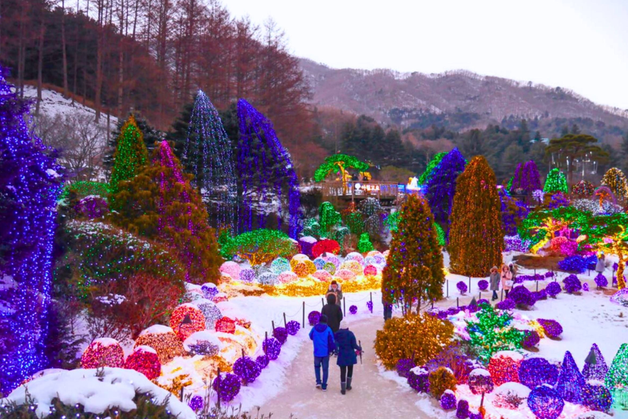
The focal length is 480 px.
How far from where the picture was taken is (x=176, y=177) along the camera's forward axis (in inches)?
593

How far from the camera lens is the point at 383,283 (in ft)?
41.1

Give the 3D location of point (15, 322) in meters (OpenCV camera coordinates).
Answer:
(-4.07, 1.53, 6.54)

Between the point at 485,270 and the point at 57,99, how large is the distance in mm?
28269

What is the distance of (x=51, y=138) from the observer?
62.4ft

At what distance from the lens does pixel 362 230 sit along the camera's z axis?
27.7 m

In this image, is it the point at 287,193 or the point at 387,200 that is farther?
the point at 387,200

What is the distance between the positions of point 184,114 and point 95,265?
14.9m

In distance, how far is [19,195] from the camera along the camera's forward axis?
6.39 meters

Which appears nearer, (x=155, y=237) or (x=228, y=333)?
(x=228, y=333)

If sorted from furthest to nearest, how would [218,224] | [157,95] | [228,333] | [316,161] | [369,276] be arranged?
[316,161], [157,95], [218,224], [369,276], [228,333]

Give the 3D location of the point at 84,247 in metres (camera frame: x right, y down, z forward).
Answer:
(-4.78, 0.79, 10.01)

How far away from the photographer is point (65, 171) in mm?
6832

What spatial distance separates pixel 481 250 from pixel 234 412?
1451 cm

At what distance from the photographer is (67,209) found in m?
9.57

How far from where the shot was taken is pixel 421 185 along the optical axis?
31562 mm

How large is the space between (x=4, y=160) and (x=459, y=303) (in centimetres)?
1401

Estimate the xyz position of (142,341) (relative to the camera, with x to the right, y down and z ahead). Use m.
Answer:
(-2.91, 2.23, 8.15)

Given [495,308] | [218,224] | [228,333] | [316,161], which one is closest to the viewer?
[228,333]

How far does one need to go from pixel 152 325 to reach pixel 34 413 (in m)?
6.43

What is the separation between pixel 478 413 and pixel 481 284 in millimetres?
10981

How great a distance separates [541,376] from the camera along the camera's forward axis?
8.14 meters

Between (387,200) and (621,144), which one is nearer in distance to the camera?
(387,200)
